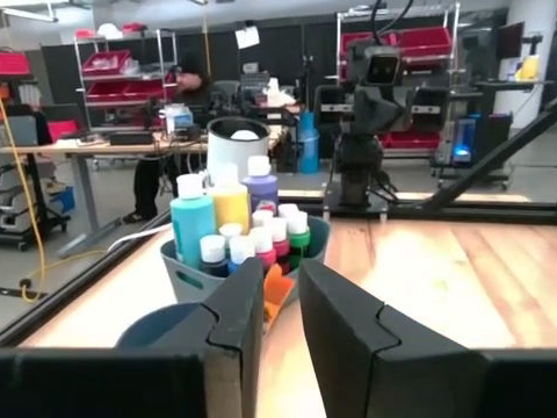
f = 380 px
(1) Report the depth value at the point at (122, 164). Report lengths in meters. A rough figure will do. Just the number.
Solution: 5.0
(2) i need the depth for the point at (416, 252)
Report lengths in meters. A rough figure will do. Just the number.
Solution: 0.6
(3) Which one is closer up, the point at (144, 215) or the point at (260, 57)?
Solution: point at (144, 215)
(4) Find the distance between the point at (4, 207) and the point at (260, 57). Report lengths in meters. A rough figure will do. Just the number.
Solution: 3.3
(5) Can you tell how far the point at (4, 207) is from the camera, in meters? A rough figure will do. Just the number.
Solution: 2.6
